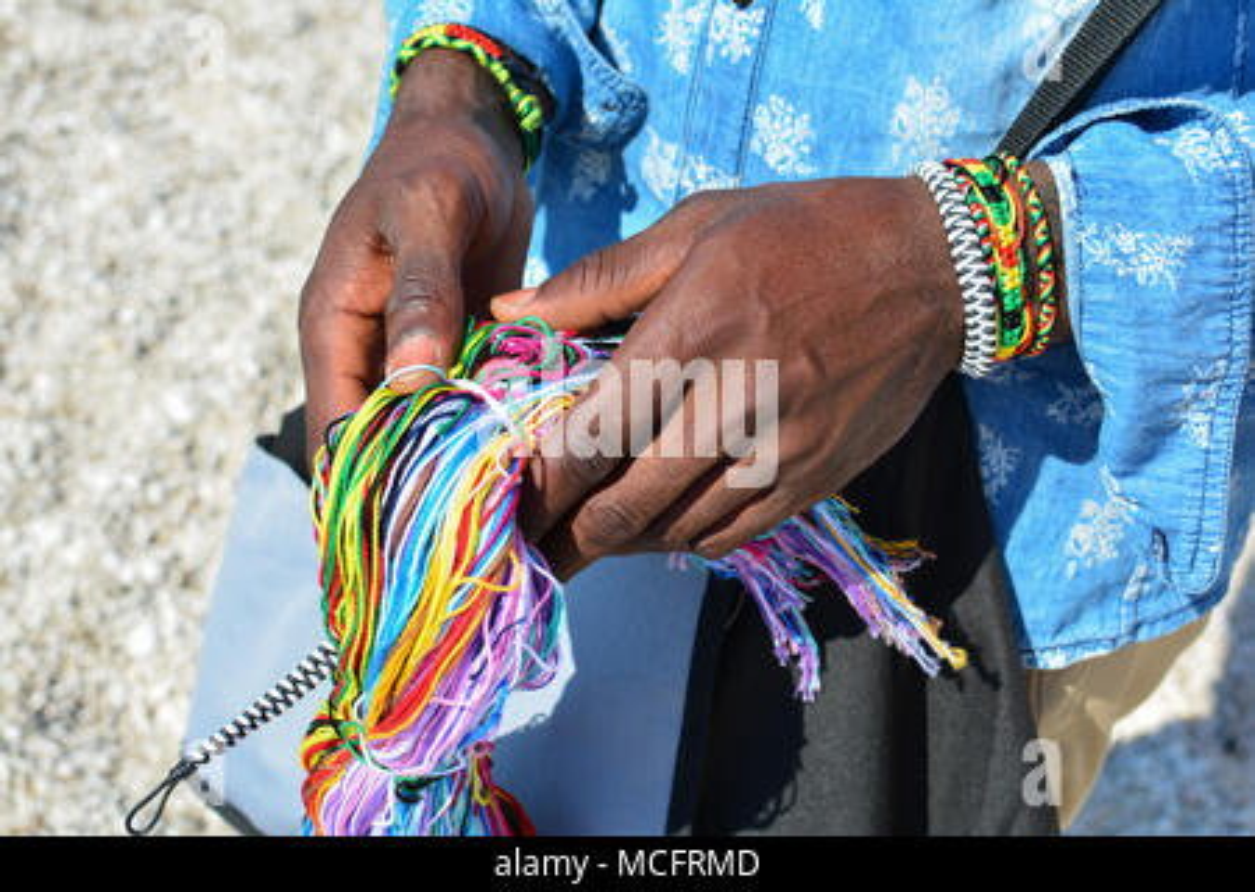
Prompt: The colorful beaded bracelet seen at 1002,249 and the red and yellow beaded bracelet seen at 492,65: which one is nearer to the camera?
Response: the colorful beaded bracelet

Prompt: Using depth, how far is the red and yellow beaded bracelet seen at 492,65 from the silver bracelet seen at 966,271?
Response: 203 mm

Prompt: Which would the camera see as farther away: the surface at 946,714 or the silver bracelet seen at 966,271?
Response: the surface at 946,714

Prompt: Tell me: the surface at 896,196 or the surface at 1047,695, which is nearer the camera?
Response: the surface at 896,196

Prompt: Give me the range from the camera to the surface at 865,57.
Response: 560 mm

